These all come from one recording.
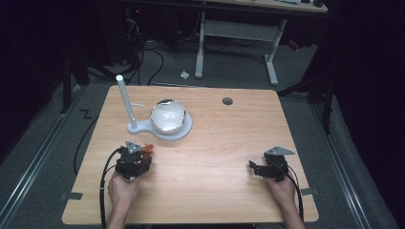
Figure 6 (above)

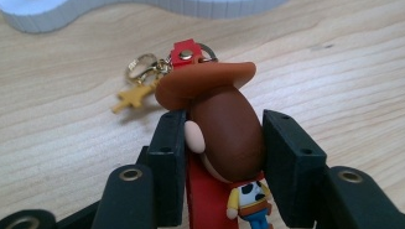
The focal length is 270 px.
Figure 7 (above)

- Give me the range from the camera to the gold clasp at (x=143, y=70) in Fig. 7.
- 172 mm
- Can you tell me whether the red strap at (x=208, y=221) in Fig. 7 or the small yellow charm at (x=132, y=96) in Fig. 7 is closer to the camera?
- the red strap
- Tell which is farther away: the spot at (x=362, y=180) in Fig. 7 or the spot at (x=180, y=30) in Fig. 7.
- the spot at (x=180, y=30) in Fig. 7
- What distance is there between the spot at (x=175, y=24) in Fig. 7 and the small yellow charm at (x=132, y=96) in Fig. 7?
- 67 mm
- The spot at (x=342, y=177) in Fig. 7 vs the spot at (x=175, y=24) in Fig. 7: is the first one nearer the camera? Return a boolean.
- true
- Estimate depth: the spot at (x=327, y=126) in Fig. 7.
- 162 mm
